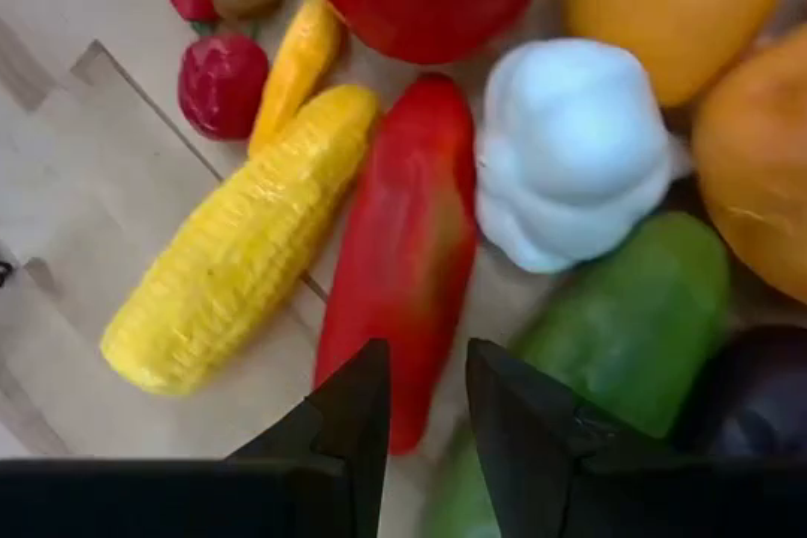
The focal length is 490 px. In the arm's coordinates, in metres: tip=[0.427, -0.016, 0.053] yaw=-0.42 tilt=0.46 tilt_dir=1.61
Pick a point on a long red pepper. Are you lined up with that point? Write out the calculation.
Long red pepper: pixel (404, 256)
Where the gripper would land: (445, 344)
Offset right in the picture ~ -0.011 m
Offset up in the picture ~ 0.026 m
Picture right, in the arm's axes = (cos(yaw), sin(yaw)) = (cos(-0.42), sin(-0.42)) = (0.913, -0.408)
Picture up, in the arm's axes = (-sin(yaw), cos(yaw)) = (0.408, 0.913)
Move = offset right * picture right + offset up * picture up = -0.011 * (0.913, -0.408) + 0.026 * (0.408, 0.913) = (0.001, 0.028) m
Target = tip + move = (0.427, -0.016) + (0.001, 0.028) = (0.428, 0.012) m
Length of the move = sqrt(0.001**2 + 0.028**2) = 0.028 m
Lined up (within 0.02 m)? 0.028 >= 0.02, so no
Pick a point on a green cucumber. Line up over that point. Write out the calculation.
Green cucumber: pixel (620, 336)
Where the gripper would land: (445, 344)
Offset right in the picture ~ 0.047 m
Offset up in the picture ~ 0.003 m
Picture right, in the arm's axes = (cos(yaw), sin(yaw)) = (cos(-0.42), sin(-0.42)) = (0.913, -0.408)
Picture up, in the arm's axes = (-sin(yaw), cos(yaw)) = (0.408, 0.913)
Move = offset right * picture right + offset up * picture up = 0.047 * (0.913, -0.408) + 0.003 * (0.408, 0.913) = (0.044, -0.016) m
Target = tip + move = (0.427, -0.016) + (0.044, -0.016) = (0.471, -0.032) m
Length of the move = sqrt(0.044**2 + (-0.016)**2) = 0.047 m
Lined up before moving (within 0.02 m)? 0.047 >= 0.02, so no
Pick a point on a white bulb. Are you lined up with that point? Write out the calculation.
White bulb: pixel (570, 150)
Where the gripper would land: (445, 344)
Offset right in the picture ~ 0.032 m
Offset up in the picture ~ 0.047 m
Picture right, in the arm's axes = (cos(yaw), sin(yaw)) = (cos(-0.42), sin(-0.42)) = (0.913, -0.408)
Picture up, in the arm's axes = (-sin(yaw), cos(yaw)) = (0.408, 0.913)
Move = offset right * picture right + offset up * picture up = 0.032 * (0.913, -0.408) + 0.047 * (0.408, 0.913) = (0.048, 0.030) m
Target = tip + move = (0.427, -0.016) + (0.048, 0.030) = (0.475, 0.014) m
Length of the move = sqrt(0.048**2 + 0.030**2) = 0.057 m
Lined up (within 0.02 m)? 0.057 >= 0.02, so no
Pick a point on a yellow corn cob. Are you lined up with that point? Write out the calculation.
Yellow corn cob: pixel (239, 245)
Where the gripper would land: (445, 344)
Offset right in the picture ~ -0.060 m
Offset up in the picture ~ 0.030 m
Picture right, in the arm's axes = (cos(yaw), sin(yaw)) = (cos(-0.42), sin(-0.42)) = (0.913, -0.408)
Picture up, in the arm's axes = (-sin(yaw), cos(yaw)) = (0.408, 0.913)
Move = offset right * picture right + offset up * picture up = -0.060 * (0.913, -0.408) + 0.030 * (0.408, 0.913) = (-0.043, 0.052) m
Target = tip + move = (0.427, -0.016) + (-0.043, 0.052) = (0.384, 0.036) m
Length of the move = sqrt((-0.043)**2 + 0.052**2) = 0.067 m
Lined up (within 0.02 m)? 0.067 >= 0.02, so no
